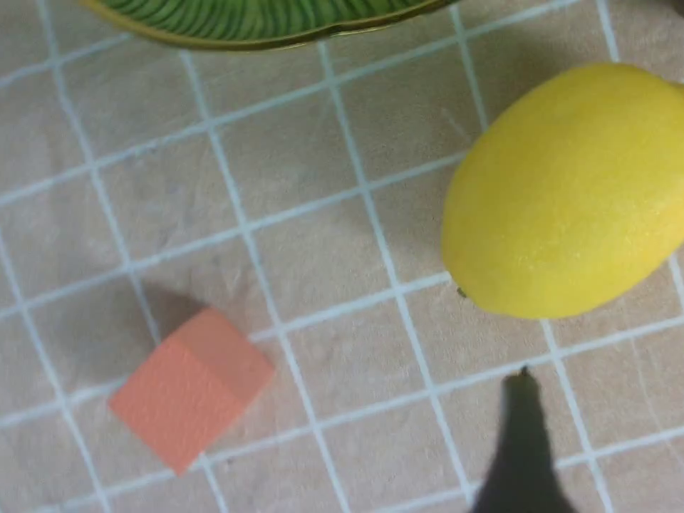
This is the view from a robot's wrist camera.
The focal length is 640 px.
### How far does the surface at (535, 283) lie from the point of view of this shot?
17.4 cm or so.

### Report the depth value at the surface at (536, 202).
It's about 16.8 cm away.

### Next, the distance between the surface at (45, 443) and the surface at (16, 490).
My estimate is 2.7 cm.

